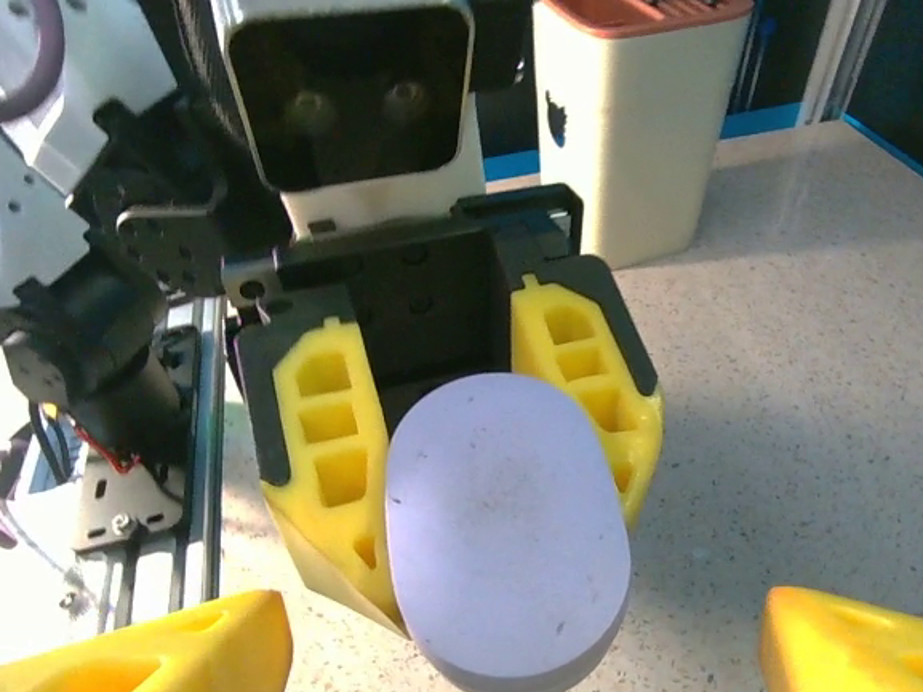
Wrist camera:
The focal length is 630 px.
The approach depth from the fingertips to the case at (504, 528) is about 1.4 cm.
